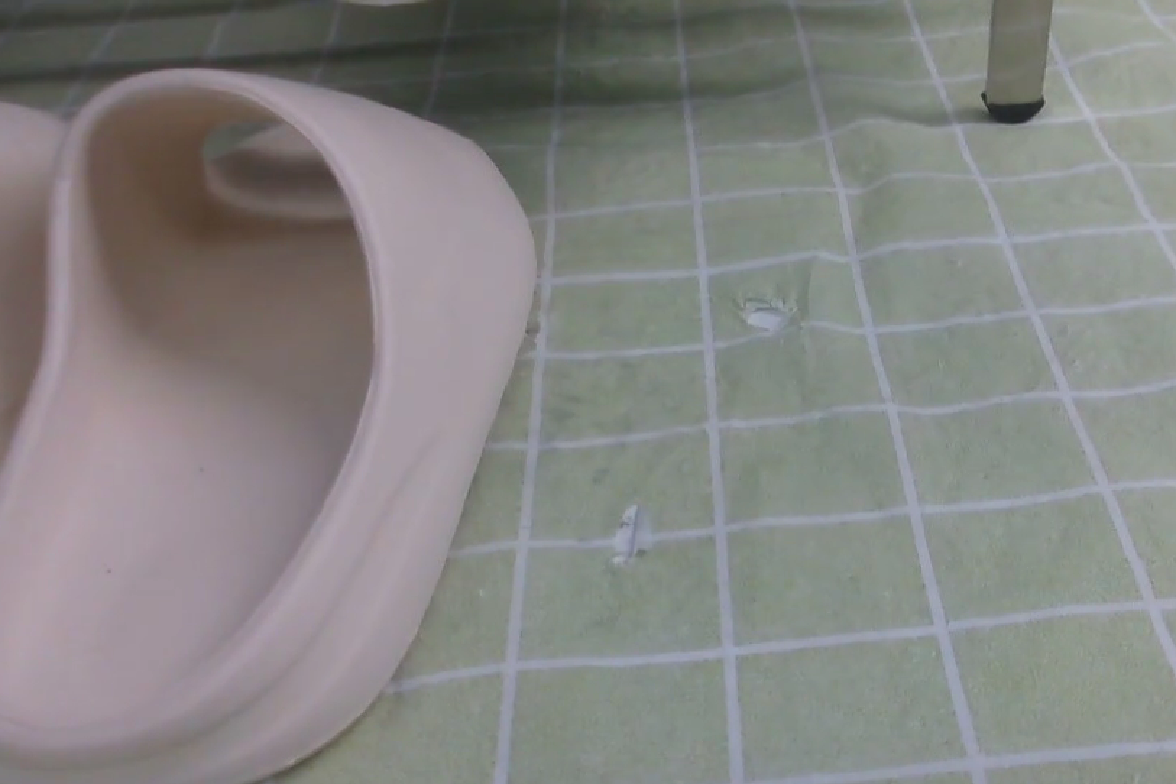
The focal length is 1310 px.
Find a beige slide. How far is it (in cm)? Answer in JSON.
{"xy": [285, 330], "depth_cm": 37.2}
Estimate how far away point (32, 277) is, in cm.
34.1
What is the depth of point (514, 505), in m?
0.340
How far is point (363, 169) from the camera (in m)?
0.326
